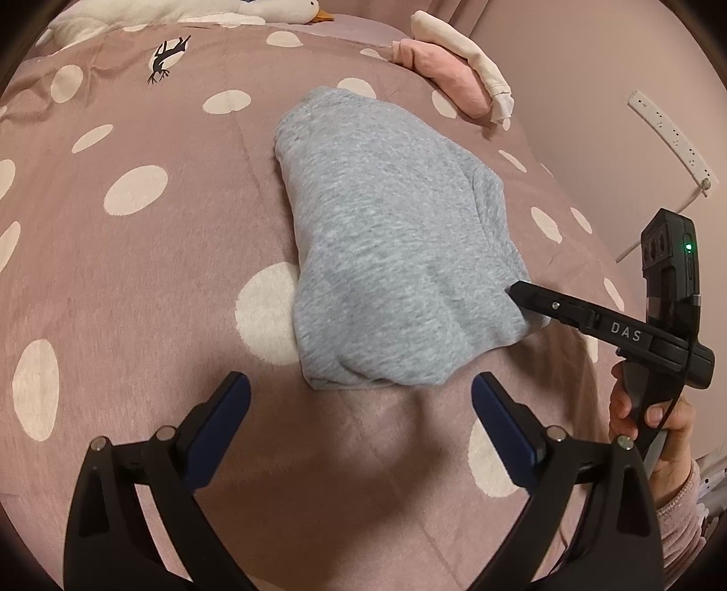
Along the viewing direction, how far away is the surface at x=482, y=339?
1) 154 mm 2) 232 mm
1
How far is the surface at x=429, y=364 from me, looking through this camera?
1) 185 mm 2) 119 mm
2
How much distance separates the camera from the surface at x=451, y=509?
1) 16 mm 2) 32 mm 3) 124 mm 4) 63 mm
3
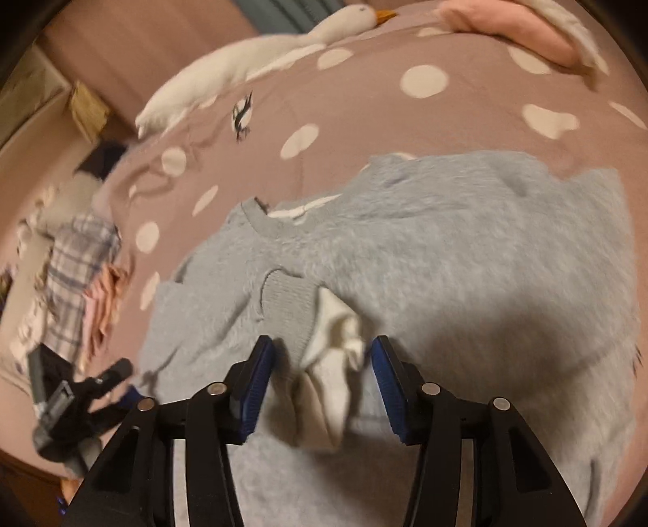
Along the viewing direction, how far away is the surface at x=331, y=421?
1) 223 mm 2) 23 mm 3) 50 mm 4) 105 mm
4
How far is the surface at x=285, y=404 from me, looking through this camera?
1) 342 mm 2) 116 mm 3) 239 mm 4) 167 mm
2
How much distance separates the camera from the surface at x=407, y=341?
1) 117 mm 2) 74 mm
1
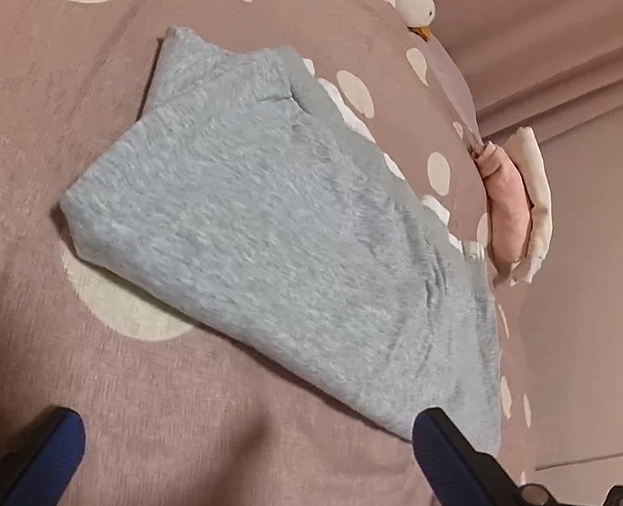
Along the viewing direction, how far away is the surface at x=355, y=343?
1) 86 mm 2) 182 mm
2
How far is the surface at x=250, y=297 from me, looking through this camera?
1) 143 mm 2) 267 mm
1
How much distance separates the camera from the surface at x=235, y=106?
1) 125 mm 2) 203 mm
2
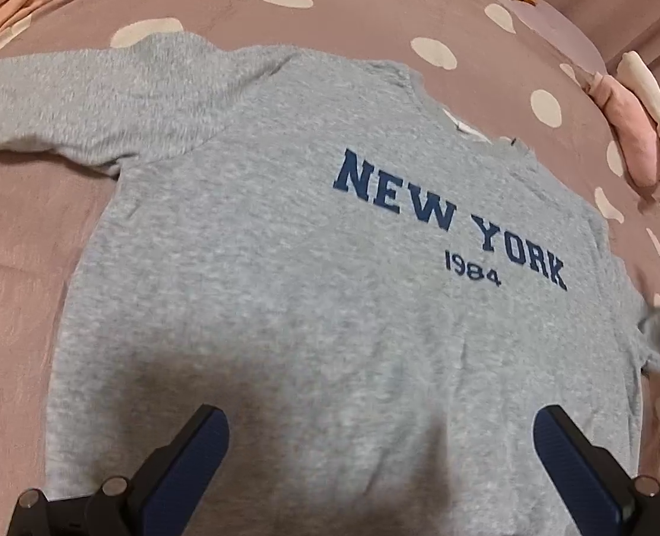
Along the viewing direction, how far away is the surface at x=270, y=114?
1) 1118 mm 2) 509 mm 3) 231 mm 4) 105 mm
3
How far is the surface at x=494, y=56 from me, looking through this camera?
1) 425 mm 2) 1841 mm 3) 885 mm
1
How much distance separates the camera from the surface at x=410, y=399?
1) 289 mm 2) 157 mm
2
